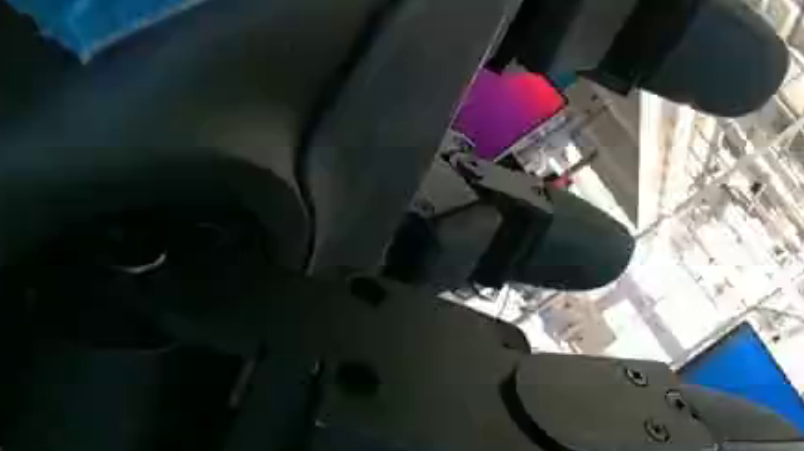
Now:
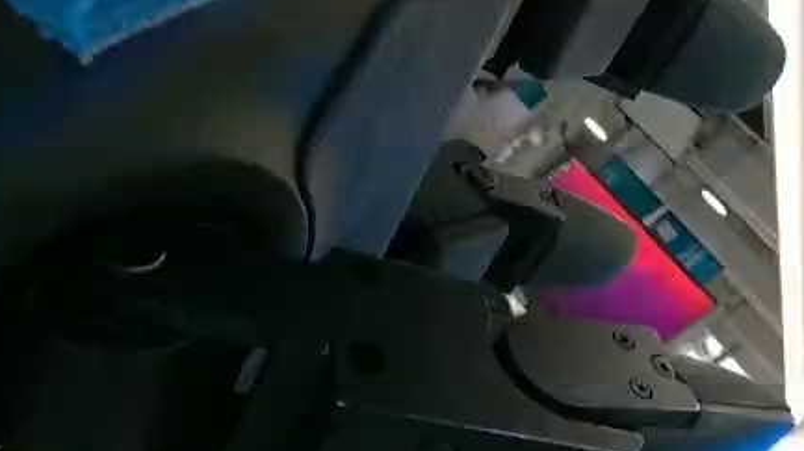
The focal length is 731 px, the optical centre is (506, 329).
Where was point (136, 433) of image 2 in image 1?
on the gripper
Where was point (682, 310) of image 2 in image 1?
[530, 108]
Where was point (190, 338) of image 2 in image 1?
on the gripper
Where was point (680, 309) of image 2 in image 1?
[529, 105]
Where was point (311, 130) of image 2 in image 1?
on the gripper
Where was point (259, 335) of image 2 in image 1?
on the gripper
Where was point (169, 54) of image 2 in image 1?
on the gripper
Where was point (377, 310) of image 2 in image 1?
on the gripper
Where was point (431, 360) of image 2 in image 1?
on the gripper
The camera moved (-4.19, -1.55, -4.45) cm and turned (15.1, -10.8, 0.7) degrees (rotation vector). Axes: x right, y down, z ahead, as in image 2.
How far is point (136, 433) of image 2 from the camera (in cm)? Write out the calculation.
Same point in image 1: it moves with the camera, so can't triangulate
Depth by eye ≈ 6.5 cm
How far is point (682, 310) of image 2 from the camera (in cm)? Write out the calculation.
Same point in image 1: (530, 108)
Lens distortion: small
Without the rotation = (530, 108) rotated by (-15.1, 10.8, -0.7) degrees = (666, 304)
Disparity in x = 666 − 682 = -16 px
Pixels from centre = 666 − 506 = 160 px
Depth = (focal length × move right − pixels from centre × move ahead) ÷ disparity = (731 × (-4.19) − 160 × (-4.45)) ÷ (-16) = (-3062.89 − (-712)) ÷ (-16) = -2350.89 ÷ (-16) = 146.9 cm
